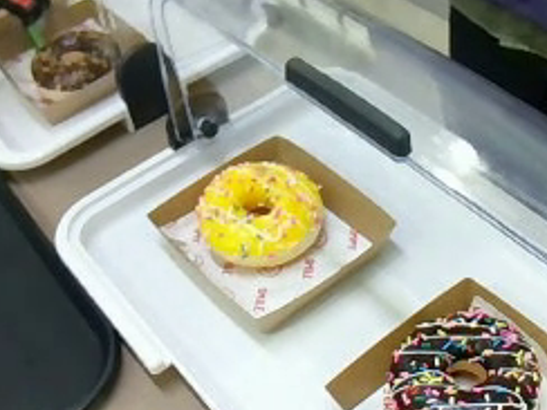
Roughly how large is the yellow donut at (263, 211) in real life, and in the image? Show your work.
Real span: about 9.1 cm
Edges: (202, 233), (319, 194)
Apparent span = sqrt((319 - 202)^2 + (233 - 194)^2) = 123 px
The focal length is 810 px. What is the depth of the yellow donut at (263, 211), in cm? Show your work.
Depth = focal length * real span / apparent span = 810 * 9.1 / 123 = 59.9 cm
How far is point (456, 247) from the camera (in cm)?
59.5
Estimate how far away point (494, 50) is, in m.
0.858
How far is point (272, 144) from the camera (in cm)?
65.4
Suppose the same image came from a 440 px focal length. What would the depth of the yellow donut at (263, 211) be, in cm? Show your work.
Depth = focal length * real span / apparent span = 440 * 9.1 / 123 = 32.6 cm
